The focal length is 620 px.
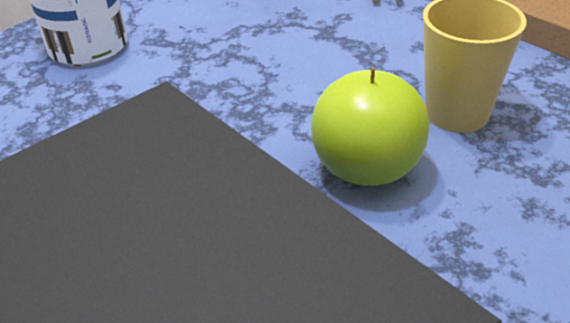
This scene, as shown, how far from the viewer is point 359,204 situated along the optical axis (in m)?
0.399

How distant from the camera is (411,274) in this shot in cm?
28.4

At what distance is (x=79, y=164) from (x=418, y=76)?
28.0 cm

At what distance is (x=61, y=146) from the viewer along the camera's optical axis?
36.6 cm

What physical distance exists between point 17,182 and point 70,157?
31 millimetres

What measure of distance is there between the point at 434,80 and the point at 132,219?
0.229m

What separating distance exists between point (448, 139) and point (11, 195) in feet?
0.941

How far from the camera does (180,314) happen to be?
273mm

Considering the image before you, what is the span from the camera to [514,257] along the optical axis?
0.361 m

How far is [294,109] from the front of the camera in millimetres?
478

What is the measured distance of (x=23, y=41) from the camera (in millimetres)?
575

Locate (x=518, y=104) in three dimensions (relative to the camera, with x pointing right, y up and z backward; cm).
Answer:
(17.7, 4.3, -47.1)

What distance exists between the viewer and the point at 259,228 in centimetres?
31.0

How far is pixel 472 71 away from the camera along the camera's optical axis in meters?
0.406

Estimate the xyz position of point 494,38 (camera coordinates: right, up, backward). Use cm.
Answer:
(14.8, 8.7, -44.2)

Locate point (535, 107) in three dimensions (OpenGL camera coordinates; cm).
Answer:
(18.8, 4.1, -46.8)
